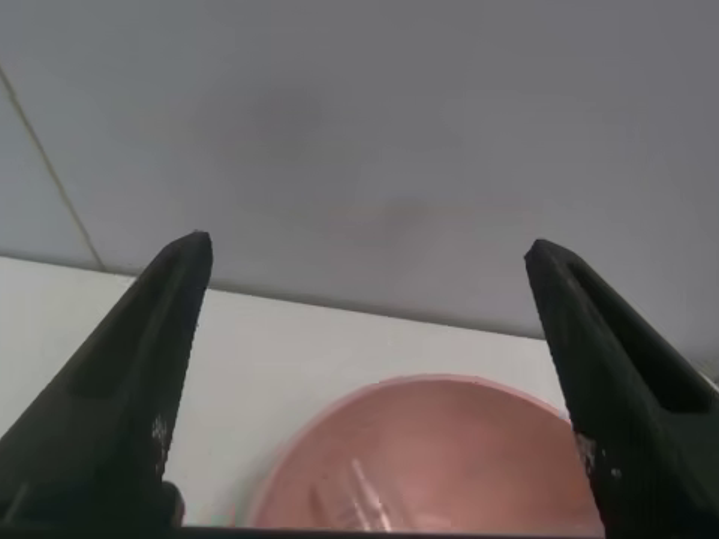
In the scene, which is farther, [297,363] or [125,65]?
[297,363]

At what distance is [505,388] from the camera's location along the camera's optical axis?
0.199 meters

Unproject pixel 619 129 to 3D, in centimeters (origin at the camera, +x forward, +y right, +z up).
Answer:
(19.4, 10.0, 5.4)

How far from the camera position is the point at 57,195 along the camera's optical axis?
258 mm

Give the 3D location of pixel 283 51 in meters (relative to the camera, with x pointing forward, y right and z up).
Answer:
(0.183, -0.029, 0.083)

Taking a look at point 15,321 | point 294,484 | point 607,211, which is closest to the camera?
point 294,484

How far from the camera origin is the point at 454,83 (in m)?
0.187

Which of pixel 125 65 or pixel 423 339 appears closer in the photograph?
pixel 125 65

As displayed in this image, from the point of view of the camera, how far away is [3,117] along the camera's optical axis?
0.220 m

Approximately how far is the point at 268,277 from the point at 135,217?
3.27 inches

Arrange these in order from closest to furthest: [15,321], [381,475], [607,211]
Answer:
[381,475]
[607,211]
[15,321]

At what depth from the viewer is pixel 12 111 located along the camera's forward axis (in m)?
0.217

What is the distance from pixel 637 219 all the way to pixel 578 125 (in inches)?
2.42

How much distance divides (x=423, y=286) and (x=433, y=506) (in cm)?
11.6

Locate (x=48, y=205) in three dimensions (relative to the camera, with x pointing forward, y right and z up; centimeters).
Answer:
(26.6, -17.8, 3.6)

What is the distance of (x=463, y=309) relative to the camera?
0.294 m

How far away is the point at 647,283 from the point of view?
26.0 centimetres

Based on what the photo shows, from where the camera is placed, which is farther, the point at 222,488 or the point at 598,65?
the point at 222,488

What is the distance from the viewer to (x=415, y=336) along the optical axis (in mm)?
295

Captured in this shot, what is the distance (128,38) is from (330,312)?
18.0 cm

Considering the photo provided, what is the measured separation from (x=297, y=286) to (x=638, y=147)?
0.187 meters

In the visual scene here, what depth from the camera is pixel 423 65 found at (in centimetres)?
18.2

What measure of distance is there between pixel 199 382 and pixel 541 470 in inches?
6.91
